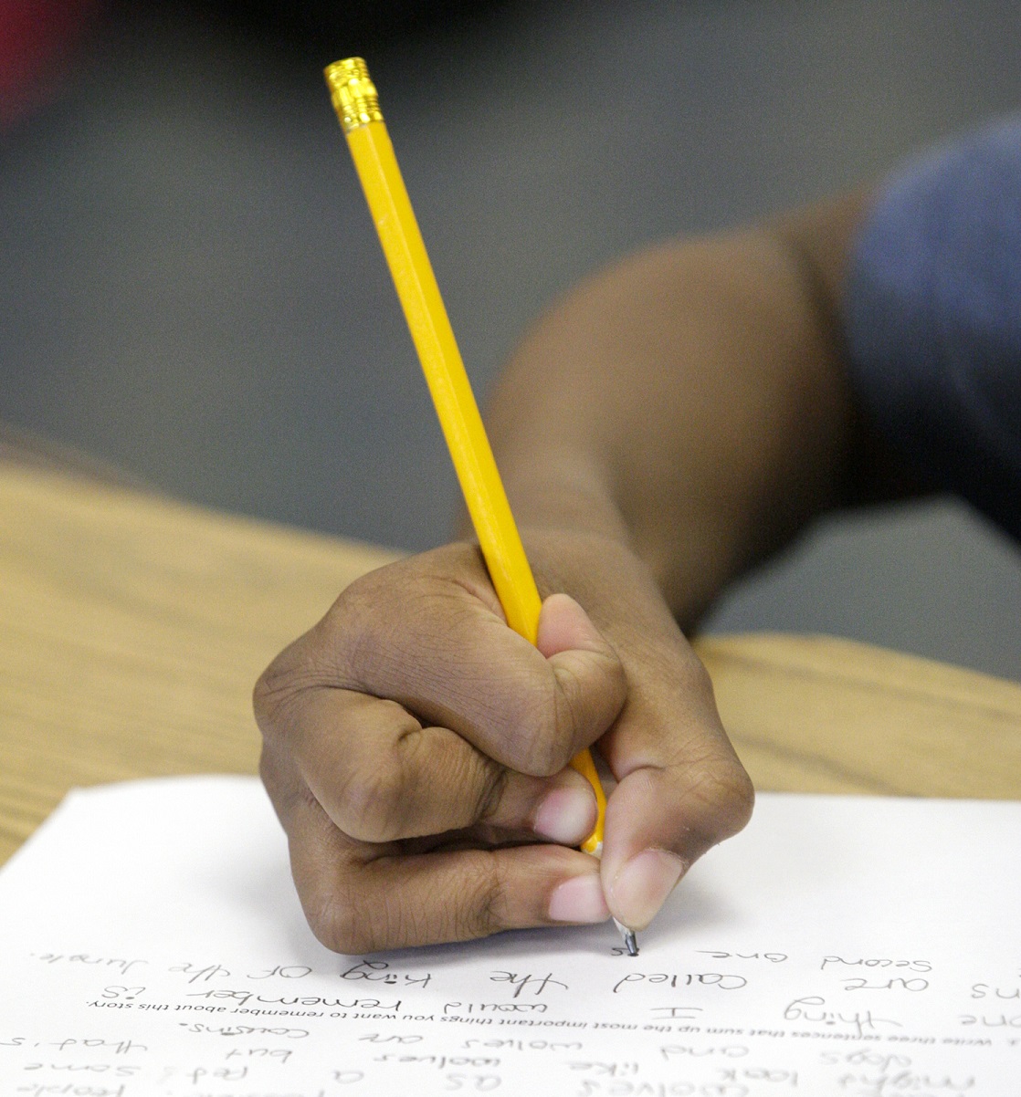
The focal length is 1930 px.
(1) Work out how far the yellow pencil is from the camera's viewpoint. Report lengths in millimetres.
Solution: 349 mm
(2) distance from camera to the spot at pixel column 674, row 837, in millimetres?
Solution: 341 mm
(3) I'm checking: the spot at pixel column 394, row 675 further than 500 mm from the camera? True or false?
Solution: false
(4) From the camera's point of view, which is nearer: the spot at pixel column 981, row 694 or the spot at pixel column 664, row 797?
Solution: the spot at pixel column 664, row 797
(5) What's the straight distance from the yellow pencil at column 445, row 367 over to the spot at pixel column 664, row 797, in millimetres?
Solution: 87 mm
(6) How far is it from the spot at pixel column 674, row 837 over to the spot at pixel column 394, row 675, in millimetres?
Solution: 57 mm
